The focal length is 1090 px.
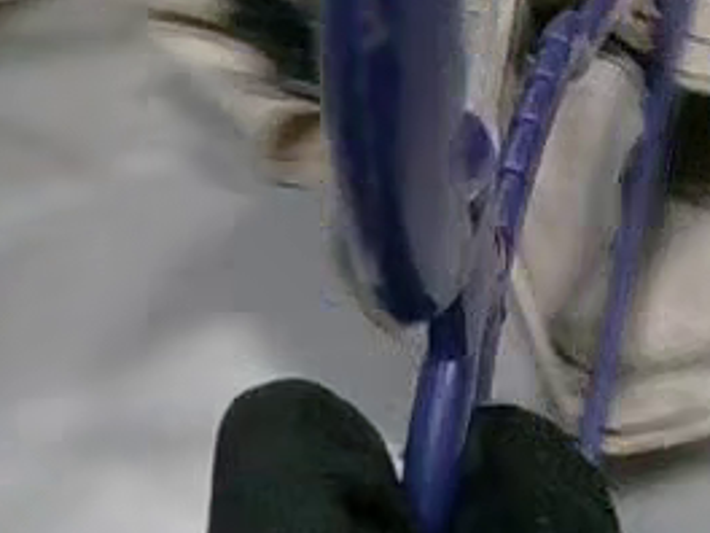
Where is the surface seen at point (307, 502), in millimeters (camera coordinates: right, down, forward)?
(-3, 15, 70)

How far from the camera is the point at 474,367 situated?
8.8 cm

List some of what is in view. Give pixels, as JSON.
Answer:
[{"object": "blue wire", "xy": [439, 421]}]

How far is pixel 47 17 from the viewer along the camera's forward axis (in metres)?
0.39

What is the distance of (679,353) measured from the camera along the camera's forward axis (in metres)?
0.25

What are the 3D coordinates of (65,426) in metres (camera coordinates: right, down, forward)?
(-0.069, 0.038, 0.254)

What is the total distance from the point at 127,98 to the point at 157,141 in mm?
27

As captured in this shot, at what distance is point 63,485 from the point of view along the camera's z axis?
0.24 metres

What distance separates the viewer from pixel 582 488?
0.254 ft

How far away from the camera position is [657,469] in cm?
23.3

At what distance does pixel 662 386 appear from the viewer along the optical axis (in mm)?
246

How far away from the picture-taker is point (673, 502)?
22.7cm
